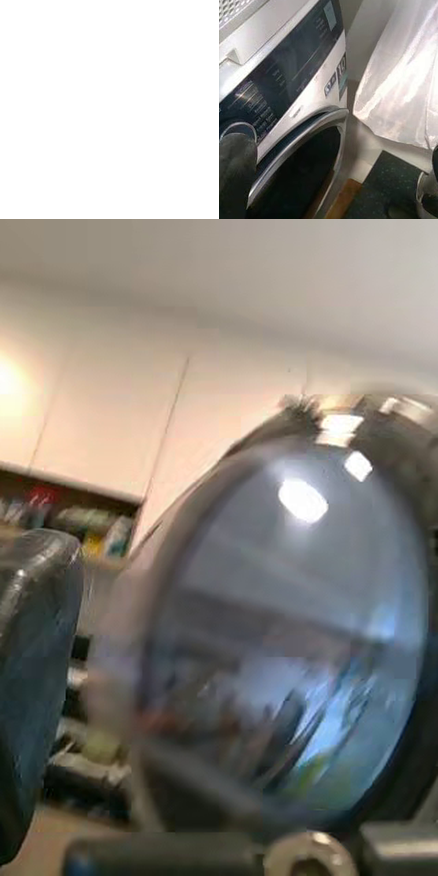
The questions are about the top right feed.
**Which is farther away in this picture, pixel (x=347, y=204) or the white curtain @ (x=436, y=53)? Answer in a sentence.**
Comparing pixel (x=347, y=204) with the white curtain @ (x=436, y=53), the object at greater depth is pixel (x=347, y=204).

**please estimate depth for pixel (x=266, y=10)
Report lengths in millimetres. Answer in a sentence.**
The depth of pixel (x=266, y=10) is 283 millimetres.

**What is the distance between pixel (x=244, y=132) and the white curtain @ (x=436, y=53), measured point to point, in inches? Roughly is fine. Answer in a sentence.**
Going straight from pixel (x=244, y=132) to the white curtain @ (x=436, y=53) covers 13 inches.

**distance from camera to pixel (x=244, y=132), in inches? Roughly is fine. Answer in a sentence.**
The depth of pixel (x=244, y=132) is 12 inches.

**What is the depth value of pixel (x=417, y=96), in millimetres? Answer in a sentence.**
Pixel (x=417, y=96) sits 502 millimetres from the camera.

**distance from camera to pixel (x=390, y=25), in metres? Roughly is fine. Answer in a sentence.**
Pixel (x=390, y=25) is at a depth of 0.44 metres.

